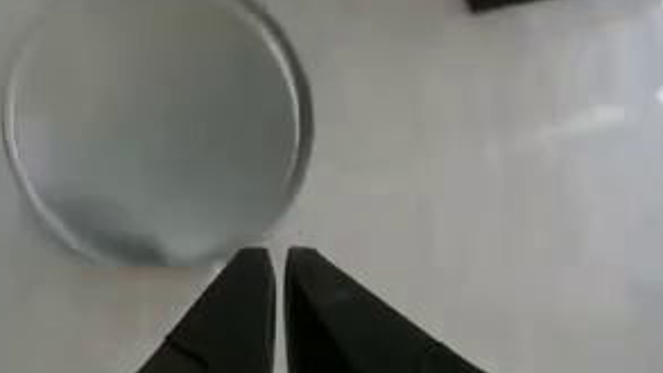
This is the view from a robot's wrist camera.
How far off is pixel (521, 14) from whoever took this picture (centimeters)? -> 32.0 cm
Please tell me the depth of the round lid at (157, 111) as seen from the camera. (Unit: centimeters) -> 26.0 cm
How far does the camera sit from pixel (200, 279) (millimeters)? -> 273 mm
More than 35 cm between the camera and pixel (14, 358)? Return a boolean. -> false
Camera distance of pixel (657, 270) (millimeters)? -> 331 mm
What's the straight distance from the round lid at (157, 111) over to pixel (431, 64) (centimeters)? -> 11.4 cm
